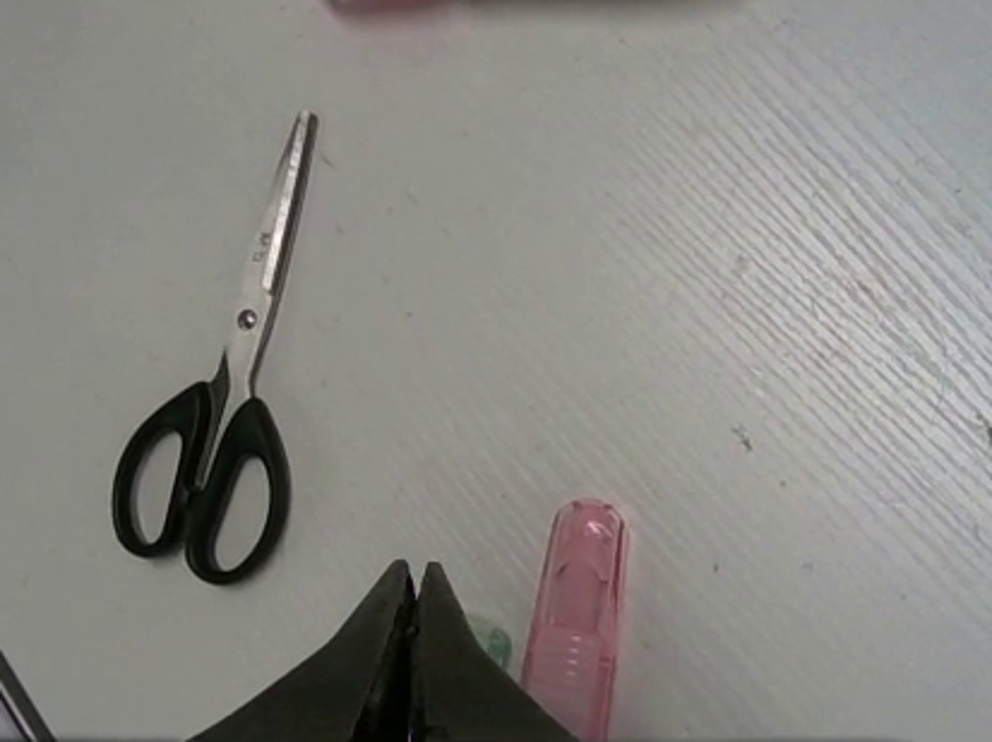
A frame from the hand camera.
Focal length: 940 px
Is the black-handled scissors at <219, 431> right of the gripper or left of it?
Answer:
left
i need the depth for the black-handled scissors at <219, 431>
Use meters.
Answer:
0.313 metres
